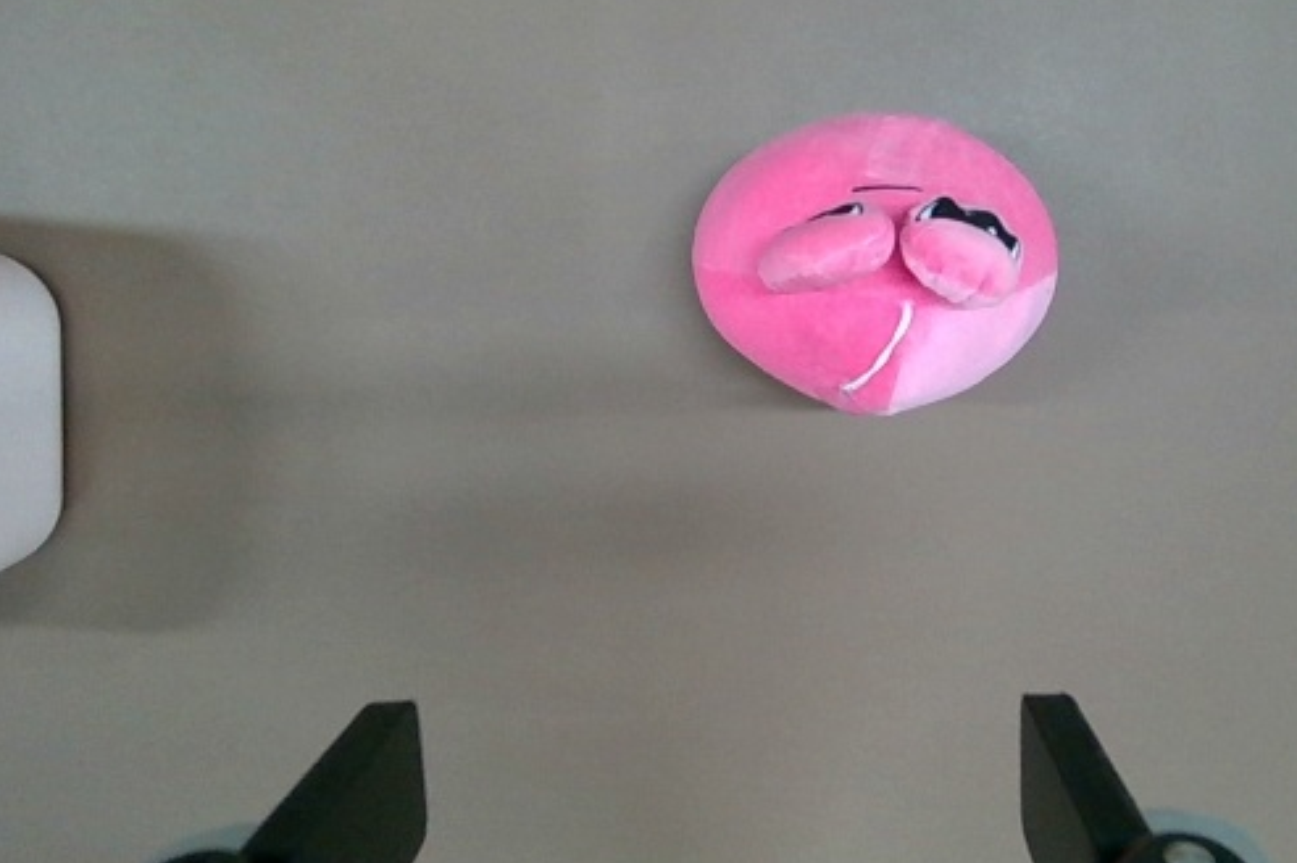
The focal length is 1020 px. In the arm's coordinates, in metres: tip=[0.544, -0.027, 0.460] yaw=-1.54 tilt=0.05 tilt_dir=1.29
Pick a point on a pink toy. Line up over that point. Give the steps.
Pink toy: at (874, 256)
Spot straight below the gripper: (793, 390)
Gap right in the image ≈ 0.038 m
Gap up in the image ≈ 0.069 m
Image right, in the arm's axes = (cos(yaw), sin(yaw)) = (cos(-1.54), sin(-1.54)) = (0.031, -1.000)
Image up, in the arm's axes = (-sin(yaw), cos(yaw)) = (1.000, 0.031)
Move = gap right * image right + gap up * image up = 0.038 * (0.031, -1.000) + 0.069 * (1.000, 0.031) = (0.070, -0.036) m
New position = tip + move = (0.544, -0.027) + (0.070, -0.036) = (0.614, -0.063) m
Distance to move = sqrt(0.070^2 + (-0.036)^2) = 0.079 m
Already lined up (within 0.02 m)? 0.079 >= 0.02, so no
